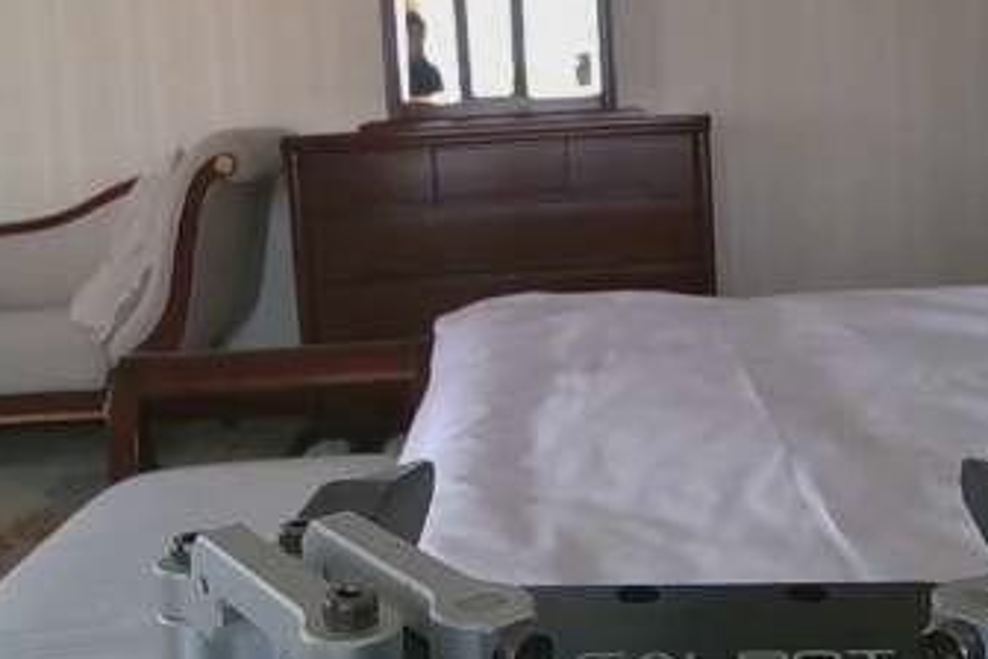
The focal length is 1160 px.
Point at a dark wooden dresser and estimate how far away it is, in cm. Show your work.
Location: (419, 219)
Endpoints: (294, 239), (710, 202)
Span in pixels = √((710 − 294)² + (239 − 202)²) = 418 px
Real span ≈ 114.1 cm
Depth = focal length × real span ÷ span in pixels = 1160 × 114.1 ÷ 418 = 316.6 cm
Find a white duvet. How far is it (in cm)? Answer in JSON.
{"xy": [610, 436], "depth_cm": 105.1}
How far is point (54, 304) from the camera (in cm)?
337.4
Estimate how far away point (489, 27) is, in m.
3.568
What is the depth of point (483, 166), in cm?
317.9
